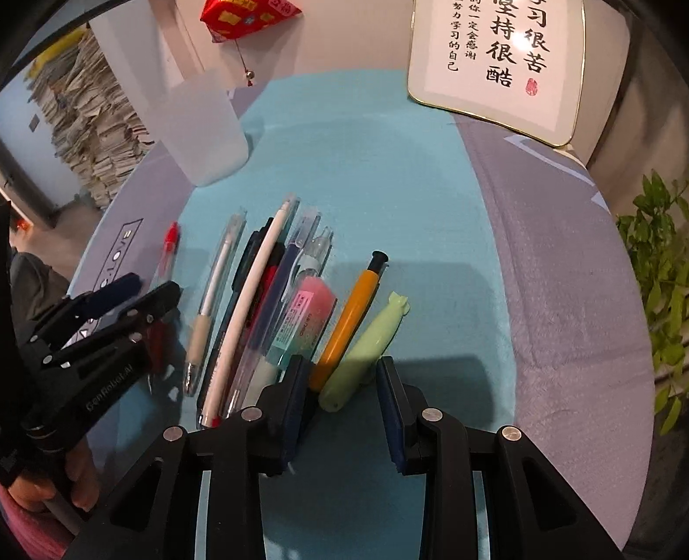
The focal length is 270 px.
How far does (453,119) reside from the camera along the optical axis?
0.23 metres

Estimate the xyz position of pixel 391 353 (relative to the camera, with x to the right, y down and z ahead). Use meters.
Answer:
(0.024, 0.036, 0.130)

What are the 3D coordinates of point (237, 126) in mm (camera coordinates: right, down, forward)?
(-97, -142, 203)

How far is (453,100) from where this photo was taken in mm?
224

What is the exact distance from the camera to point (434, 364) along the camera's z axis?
124mm

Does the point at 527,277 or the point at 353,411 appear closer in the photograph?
the point at 353,411

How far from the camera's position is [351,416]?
11.7 cm

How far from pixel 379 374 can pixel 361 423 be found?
3.2 centimetres

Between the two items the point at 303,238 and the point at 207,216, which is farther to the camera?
the point at 207,216

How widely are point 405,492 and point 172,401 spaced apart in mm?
141

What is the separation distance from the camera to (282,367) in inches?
4.78

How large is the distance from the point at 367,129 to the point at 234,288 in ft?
0.62

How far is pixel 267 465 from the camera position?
2.34 inches

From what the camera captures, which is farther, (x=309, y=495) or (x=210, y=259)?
(x=210, y=259)

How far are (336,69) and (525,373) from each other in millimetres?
663

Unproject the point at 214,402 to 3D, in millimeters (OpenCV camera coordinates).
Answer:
(-64, 59, 111)

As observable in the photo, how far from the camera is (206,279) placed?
168 mm

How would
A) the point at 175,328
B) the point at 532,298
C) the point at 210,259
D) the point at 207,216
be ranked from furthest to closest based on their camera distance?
the point at 207,216 > the point at 210,259 > the point at 175,328 > the point at 532,298

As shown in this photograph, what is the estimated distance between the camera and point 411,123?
0.743 feet

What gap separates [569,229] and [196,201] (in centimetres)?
31.6

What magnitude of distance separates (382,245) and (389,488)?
0.13 meters

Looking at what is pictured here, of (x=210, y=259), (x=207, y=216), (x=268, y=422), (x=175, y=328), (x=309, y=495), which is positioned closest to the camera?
(x=268, y=422)

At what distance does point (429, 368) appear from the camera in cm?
12.3
